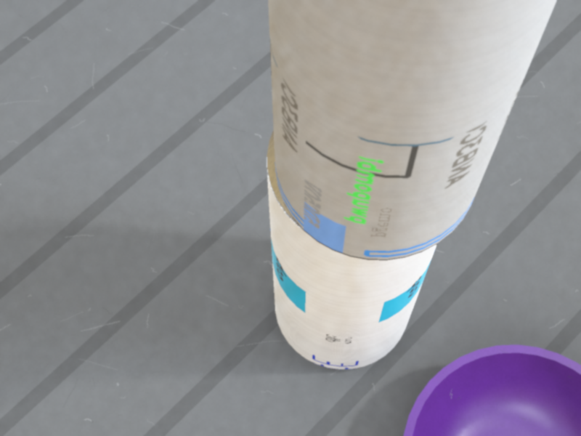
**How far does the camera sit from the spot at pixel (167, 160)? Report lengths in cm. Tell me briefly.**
Roughly 40.3 cm.

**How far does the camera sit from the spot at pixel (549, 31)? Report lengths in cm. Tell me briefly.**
Roughly 42.9 cm.

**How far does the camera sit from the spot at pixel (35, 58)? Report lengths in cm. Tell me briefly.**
Roughly 42.4 cm.

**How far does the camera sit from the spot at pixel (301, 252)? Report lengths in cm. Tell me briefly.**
Roughly 26.6 cm.

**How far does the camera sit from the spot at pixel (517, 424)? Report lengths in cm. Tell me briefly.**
Roughly 35.4 cm.

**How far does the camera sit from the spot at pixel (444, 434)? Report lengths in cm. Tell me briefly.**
Roughly 34.9 cm.

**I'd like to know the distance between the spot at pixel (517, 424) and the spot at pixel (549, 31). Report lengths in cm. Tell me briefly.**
Approximately 18.2 cm.

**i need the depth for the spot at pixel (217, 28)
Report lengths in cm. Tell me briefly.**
I'd estimate 43.0 cm.

